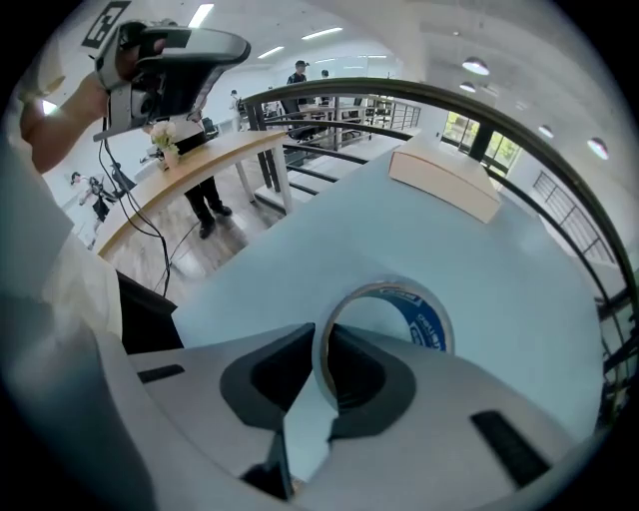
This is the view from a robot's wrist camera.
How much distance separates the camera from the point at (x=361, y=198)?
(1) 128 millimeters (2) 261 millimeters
2
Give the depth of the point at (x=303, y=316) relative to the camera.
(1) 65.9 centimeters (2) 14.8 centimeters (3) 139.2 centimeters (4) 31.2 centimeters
2
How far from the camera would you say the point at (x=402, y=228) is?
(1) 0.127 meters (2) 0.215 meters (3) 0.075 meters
2
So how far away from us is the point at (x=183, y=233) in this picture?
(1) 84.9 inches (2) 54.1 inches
2
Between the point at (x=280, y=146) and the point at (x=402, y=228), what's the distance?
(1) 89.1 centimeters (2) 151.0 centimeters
1
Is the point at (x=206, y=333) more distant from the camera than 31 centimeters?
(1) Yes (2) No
2
